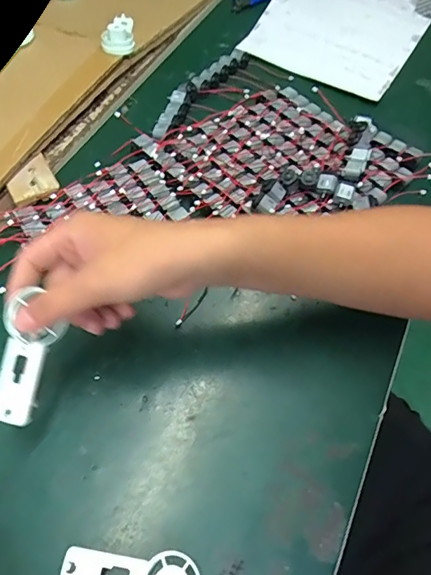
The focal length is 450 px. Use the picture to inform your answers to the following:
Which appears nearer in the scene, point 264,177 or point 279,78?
point 264,177

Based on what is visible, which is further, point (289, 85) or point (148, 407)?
point (289, 85)

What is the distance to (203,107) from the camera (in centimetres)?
54.7

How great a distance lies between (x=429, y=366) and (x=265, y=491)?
0.866 m

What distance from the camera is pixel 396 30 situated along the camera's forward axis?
66.3 cm

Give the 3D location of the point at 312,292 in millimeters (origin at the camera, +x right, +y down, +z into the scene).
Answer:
(76, 4, 353)

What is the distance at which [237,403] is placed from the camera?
378 millimetres

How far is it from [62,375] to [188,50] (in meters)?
0.486

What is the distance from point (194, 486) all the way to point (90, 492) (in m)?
0.078

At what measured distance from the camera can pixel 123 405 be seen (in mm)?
368

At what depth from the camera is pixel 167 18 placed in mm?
617

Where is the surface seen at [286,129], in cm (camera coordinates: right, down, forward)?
(8.1, -18.0, 51.1)

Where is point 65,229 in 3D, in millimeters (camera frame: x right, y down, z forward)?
(-102, -39, 301)

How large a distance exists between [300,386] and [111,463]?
0.170 m

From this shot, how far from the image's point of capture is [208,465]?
0.352m

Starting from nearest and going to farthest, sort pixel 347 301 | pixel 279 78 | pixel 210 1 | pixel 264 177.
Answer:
pixel 347 301, pixel 264 177, pixel 279 78, pixel 210 1

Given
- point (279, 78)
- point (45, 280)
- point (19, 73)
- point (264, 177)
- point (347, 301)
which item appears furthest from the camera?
point (279, 78)

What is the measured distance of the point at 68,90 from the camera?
0.508 meters

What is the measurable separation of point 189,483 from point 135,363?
10.7cm

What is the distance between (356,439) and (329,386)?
4.8 cm

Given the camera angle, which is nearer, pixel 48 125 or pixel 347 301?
pixel 347 301

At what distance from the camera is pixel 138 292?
29.2 centimetres

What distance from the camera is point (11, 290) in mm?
319
